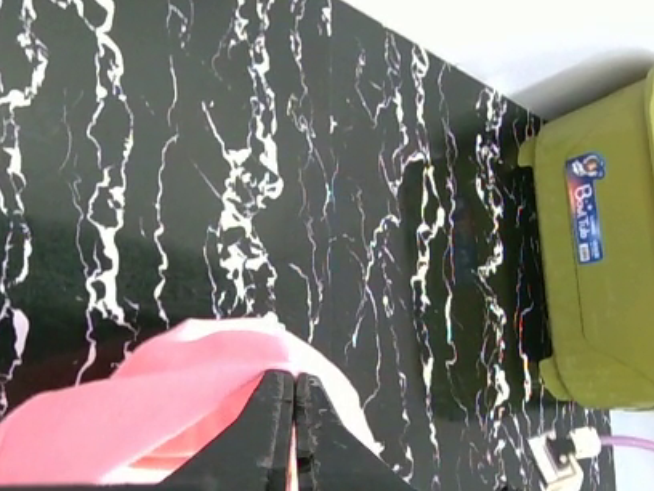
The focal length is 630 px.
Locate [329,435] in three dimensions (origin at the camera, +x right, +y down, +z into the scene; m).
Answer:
(0.000, 0.030, 0.097)

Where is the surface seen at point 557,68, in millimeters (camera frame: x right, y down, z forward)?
(260, -199, 737)

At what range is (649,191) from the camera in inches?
25.29

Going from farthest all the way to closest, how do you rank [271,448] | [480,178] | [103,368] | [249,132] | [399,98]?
1. [480,178]
2. [399,98]
3. [249,132]
4. [103,368]
5. [271,448]

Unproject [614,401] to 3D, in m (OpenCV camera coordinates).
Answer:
(0.315, 0.172, 0.680)

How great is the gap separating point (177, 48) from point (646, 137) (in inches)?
18.57

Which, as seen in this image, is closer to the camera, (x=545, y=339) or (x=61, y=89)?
(x=61, y=89)

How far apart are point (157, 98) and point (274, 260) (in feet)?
0.48

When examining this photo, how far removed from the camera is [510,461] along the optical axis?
65.3 centimetres

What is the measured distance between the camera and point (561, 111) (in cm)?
83.3

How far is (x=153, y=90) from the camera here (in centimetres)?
44.5

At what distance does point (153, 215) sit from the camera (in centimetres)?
42.3

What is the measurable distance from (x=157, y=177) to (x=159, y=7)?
5.08 inches

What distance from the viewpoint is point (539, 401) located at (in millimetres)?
715

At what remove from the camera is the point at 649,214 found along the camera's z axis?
639 mm

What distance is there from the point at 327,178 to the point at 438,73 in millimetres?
233

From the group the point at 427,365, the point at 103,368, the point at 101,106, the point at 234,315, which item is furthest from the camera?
the point at 427,365

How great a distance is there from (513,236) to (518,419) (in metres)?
0.21

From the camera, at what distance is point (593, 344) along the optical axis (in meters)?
0.67

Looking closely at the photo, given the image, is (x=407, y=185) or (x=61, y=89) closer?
(x=61, y=89)

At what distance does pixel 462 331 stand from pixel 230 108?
324mm

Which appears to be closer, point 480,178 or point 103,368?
point 103,368

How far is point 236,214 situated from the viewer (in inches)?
18.59
